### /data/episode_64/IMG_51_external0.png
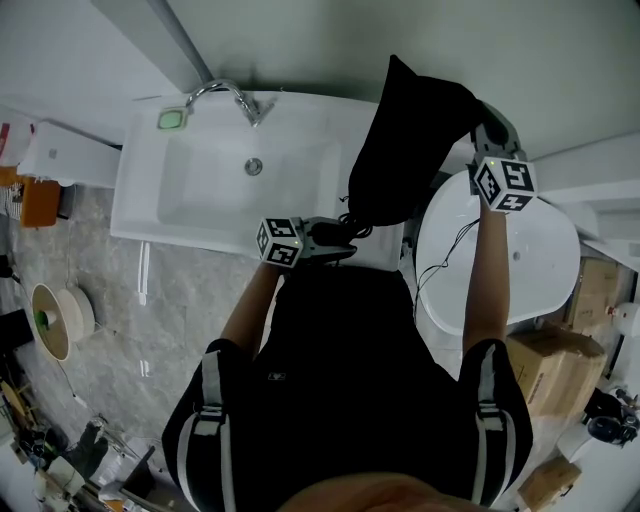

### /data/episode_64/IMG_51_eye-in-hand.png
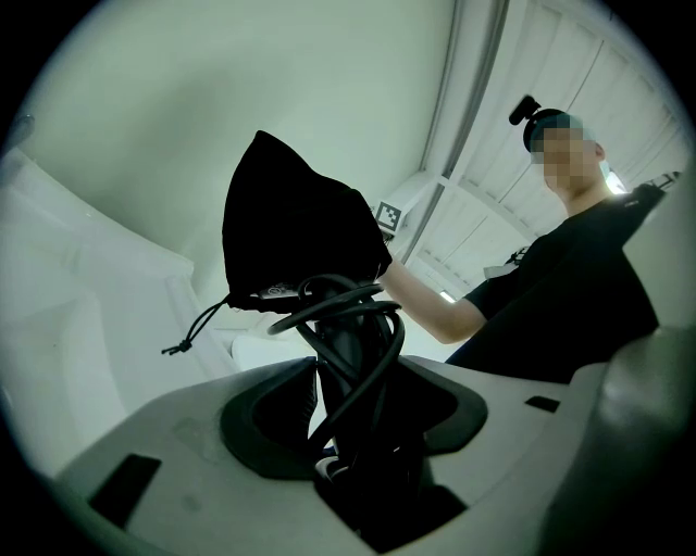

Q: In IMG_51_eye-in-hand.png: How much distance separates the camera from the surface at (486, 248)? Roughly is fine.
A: approximately 188 centimetres
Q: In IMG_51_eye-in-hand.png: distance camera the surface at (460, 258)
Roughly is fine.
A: approximately 239 centimetres
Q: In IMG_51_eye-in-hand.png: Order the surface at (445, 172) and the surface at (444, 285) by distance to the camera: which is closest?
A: the surface at (445, 172)
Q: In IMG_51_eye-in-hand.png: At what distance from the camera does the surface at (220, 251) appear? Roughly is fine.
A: approximately 51 centimetres
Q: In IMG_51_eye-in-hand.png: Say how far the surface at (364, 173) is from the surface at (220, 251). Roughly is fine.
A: approximately 84 centimetres
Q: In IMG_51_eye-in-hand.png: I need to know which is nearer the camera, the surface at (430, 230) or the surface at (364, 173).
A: the surface at (364, 173)
